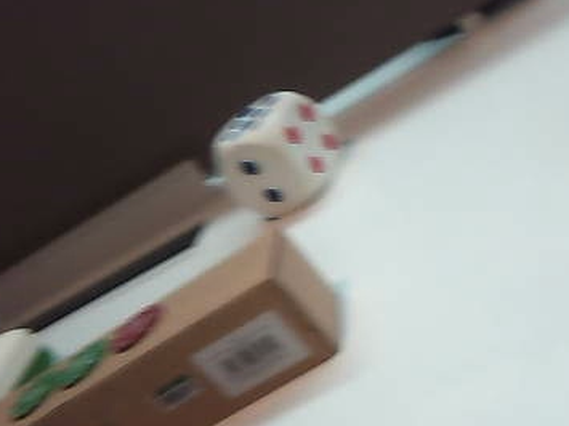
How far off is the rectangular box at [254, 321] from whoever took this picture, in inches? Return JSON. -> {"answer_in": 16.6}
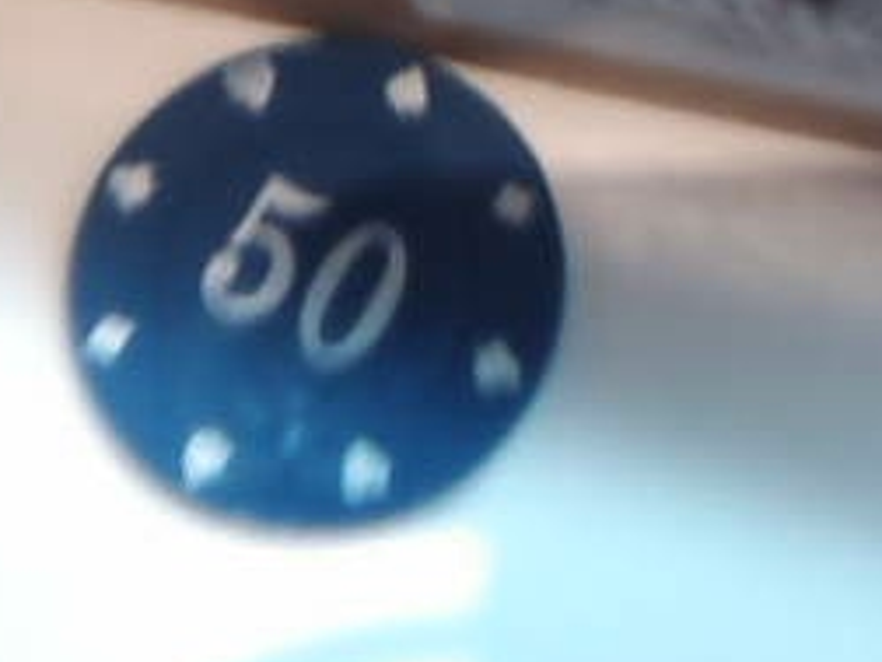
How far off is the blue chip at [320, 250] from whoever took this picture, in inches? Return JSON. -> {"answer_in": 4.7}
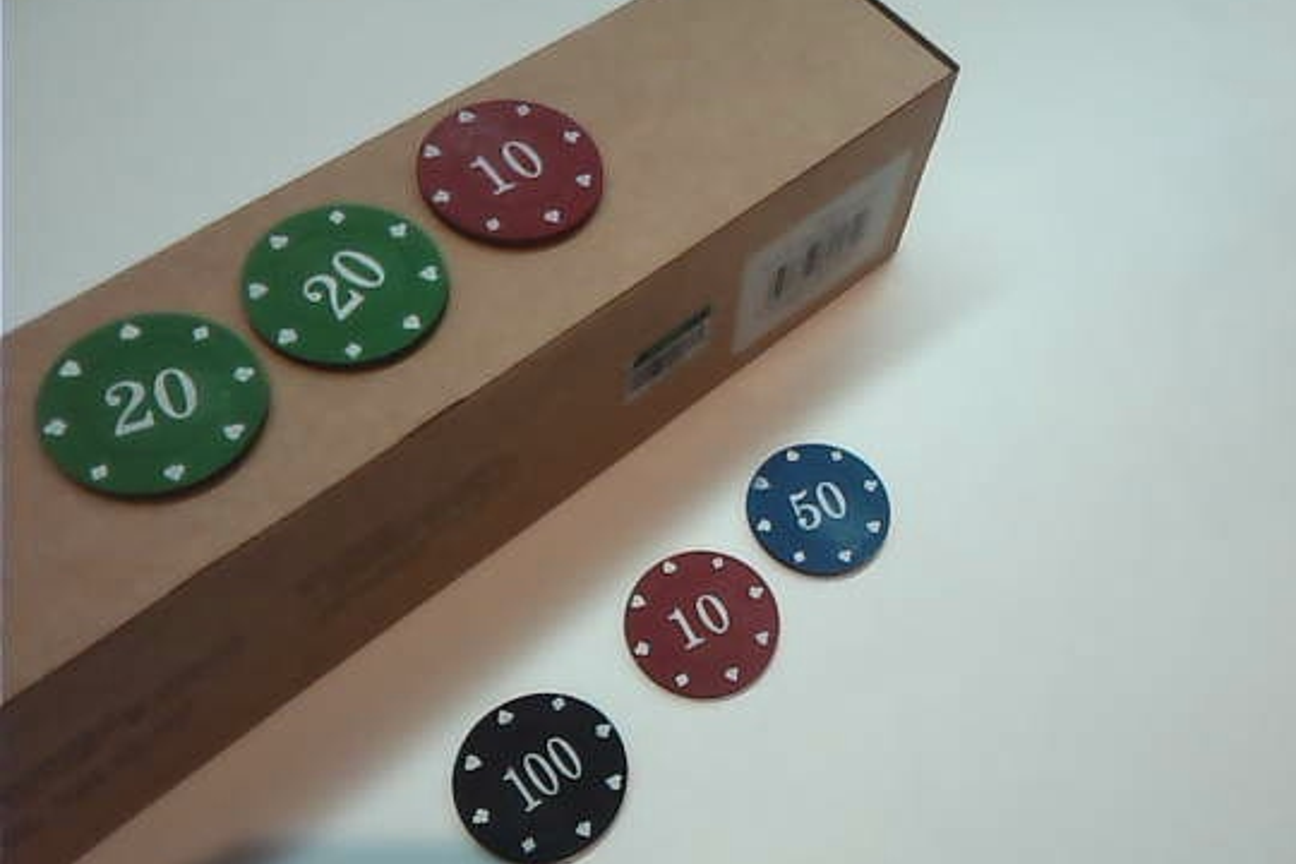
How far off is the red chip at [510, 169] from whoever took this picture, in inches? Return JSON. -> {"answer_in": 9.1}
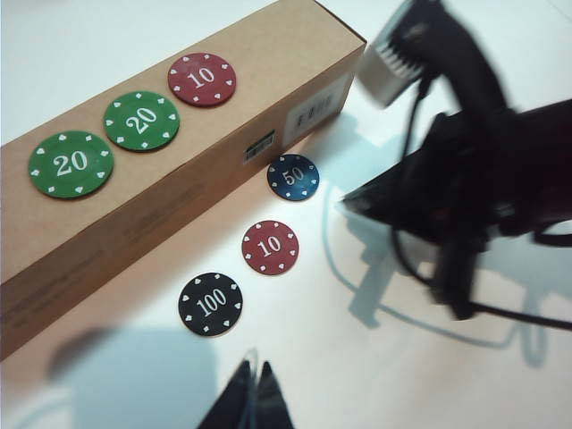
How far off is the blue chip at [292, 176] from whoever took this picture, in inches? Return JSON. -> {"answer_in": 11.6}
